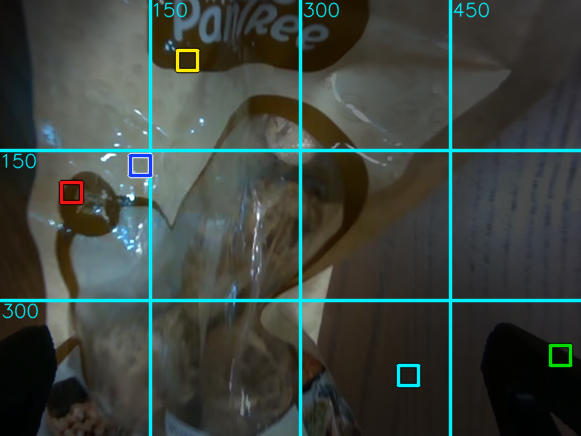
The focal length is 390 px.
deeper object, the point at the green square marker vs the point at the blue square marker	the point at the blue square marker
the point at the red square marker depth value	14.1 cm
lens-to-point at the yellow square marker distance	12.1 cm
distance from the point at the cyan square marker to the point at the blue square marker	13.3 cm
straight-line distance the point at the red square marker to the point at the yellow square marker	6.6 cm
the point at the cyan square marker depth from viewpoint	16.3 cm
